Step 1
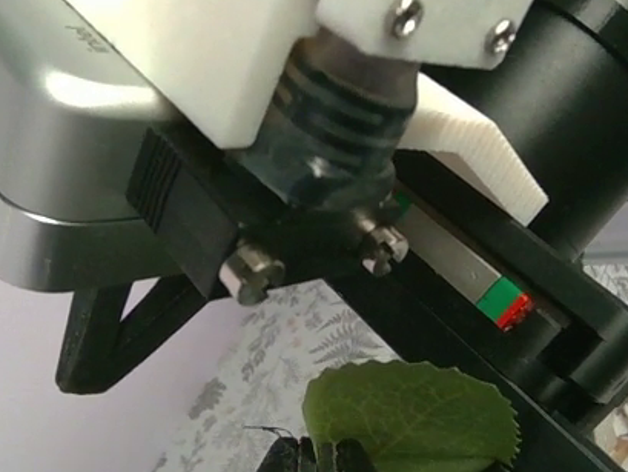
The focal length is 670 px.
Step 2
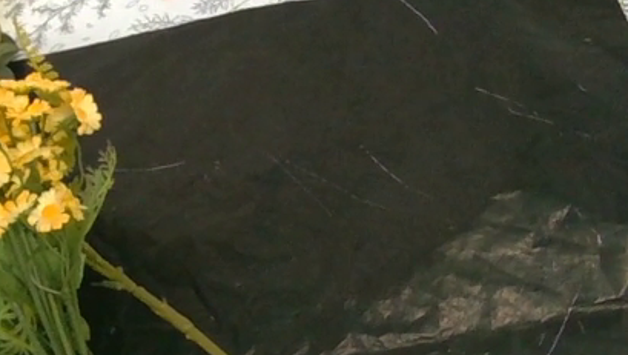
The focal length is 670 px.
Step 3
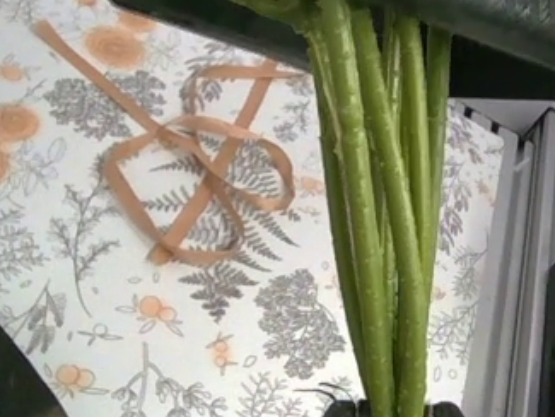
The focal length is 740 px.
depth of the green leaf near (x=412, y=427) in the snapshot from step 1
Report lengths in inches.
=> I'd estimate 3.8 inches.
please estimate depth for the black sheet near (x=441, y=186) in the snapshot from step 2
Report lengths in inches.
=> Depth: 15.5 inches.
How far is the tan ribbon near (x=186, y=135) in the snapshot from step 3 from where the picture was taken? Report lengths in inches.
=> Close to 19.9 inches.
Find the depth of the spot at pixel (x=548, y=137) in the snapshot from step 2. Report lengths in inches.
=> 15.9 inches.
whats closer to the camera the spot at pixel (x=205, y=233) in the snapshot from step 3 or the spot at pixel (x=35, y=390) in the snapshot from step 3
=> I'd say the spot at pixel (x=35, y=390) in the snapshot from step 3.
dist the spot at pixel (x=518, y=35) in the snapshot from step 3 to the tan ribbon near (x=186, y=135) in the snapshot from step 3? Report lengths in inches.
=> Approximately 17.1 inches.
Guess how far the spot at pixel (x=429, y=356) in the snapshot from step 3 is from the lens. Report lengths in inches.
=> The camera is 18.1 inches from the spot at pixel (x=429, y=356) in the snapshot from step 3.
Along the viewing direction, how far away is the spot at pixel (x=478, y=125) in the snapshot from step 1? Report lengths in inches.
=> It's about 4.3 inches away.
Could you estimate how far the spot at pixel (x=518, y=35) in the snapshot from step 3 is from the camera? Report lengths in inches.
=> 3.1 inches, roughly.
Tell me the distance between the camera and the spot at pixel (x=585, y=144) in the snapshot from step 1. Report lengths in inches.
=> That's 4.8 inches.
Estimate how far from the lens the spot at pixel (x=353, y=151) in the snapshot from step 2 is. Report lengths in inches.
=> Roughly 16.2 inches.
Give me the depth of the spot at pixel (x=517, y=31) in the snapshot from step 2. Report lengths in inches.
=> It's roughly 17.5 inches from the lens.
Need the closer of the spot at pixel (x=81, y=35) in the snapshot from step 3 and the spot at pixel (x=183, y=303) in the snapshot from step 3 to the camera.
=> The spot at pixel (x=183, y=303) in the snapshot from step 3 is the nearer one.
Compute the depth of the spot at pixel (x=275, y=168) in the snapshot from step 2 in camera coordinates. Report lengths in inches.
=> 16.2 inches.
